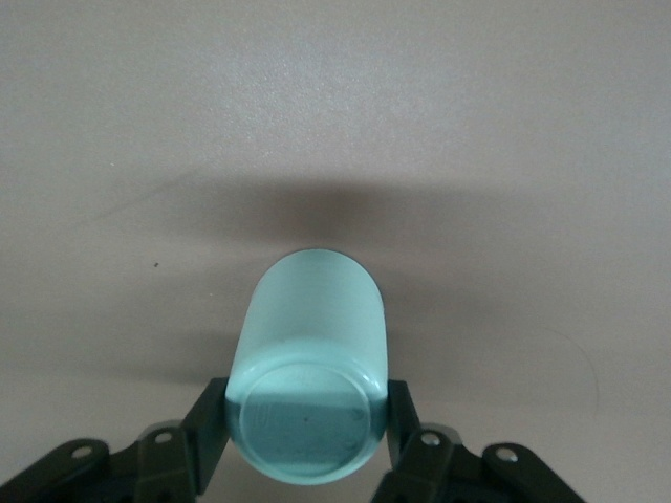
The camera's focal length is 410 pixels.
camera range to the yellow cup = not visible
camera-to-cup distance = 132 mm
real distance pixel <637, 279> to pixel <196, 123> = 236 mm
